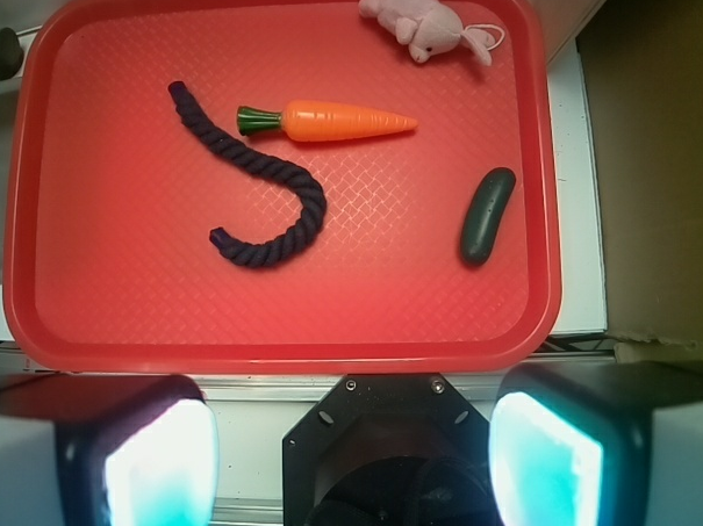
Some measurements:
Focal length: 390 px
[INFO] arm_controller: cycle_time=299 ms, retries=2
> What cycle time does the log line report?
The log line reports a cycle time of 299 ms.
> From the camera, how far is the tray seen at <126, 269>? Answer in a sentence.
The tray seen at <126, 269> appears at a camera distance of 28.6 cm.
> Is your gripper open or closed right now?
Your gripper is open, with its two fingers wide apart.
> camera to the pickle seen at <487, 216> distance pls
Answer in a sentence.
The distance between the lens and the pickle seen at <487, 216> is 26.9 cm.
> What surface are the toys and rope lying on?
A red plastic tray
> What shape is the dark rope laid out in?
A curve like an S or hook
